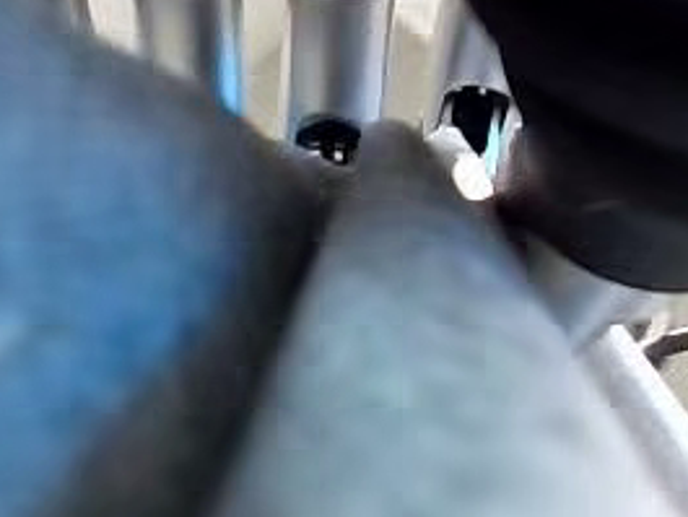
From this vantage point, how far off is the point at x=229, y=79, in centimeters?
14
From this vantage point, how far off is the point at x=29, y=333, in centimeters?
8
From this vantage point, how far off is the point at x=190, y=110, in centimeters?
10
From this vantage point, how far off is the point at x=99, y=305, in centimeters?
8
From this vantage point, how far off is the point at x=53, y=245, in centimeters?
8
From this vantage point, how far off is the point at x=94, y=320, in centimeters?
8
